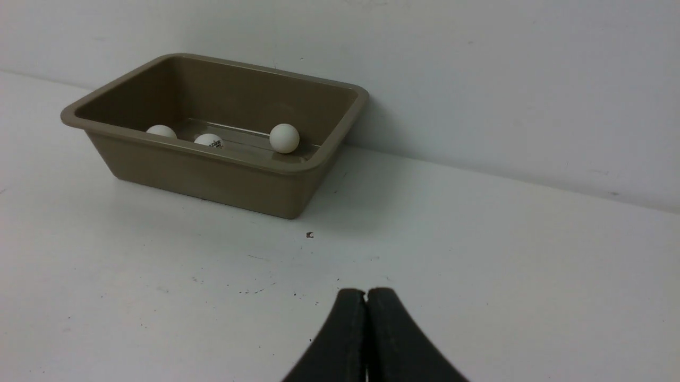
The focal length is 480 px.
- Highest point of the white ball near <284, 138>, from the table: 3.9cm
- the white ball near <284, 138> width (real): 3.9cm
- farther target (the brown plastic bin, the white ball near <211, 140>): the brown plastic bin
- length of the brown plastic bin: 31.2cm
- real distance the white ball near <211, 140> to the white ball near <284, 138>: 9.3cm
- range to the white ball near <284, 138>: 63.8cm
